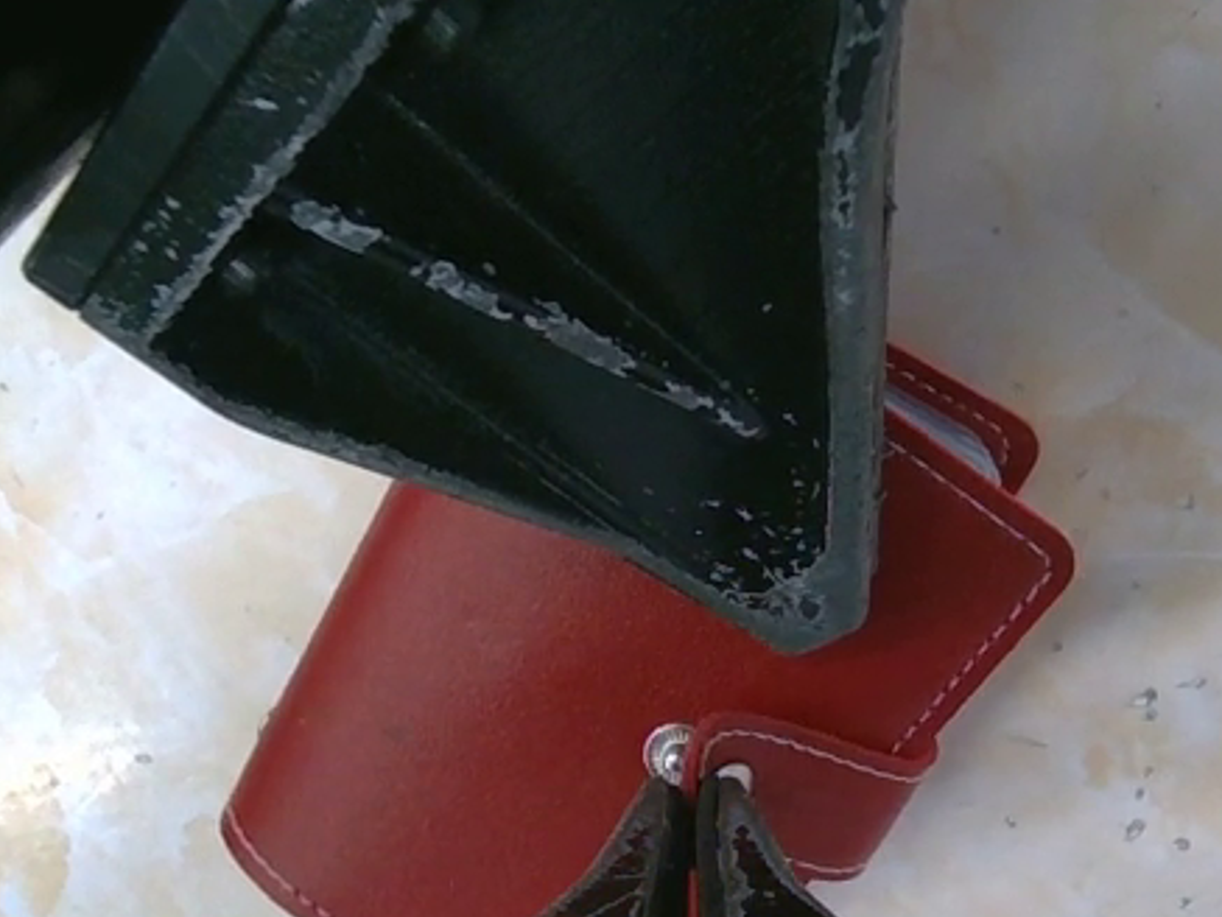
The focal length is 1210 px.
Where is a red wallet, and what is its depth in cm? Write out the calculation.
Pixel: (507, 655)
Edges: (235, 789), (1070, 556)
Size in pixels = √((1070 - 235)² + (789 - 556)²) = 867 px
True size ≈ 11.8 cm
Depth = focal length × true size / size in pixels = 1210 × 11.8 / 867 = 16.5 cm
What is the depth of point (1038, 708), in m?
0.176
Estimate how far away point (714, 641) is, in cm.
15.2
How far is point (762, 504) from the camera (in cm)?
12.2
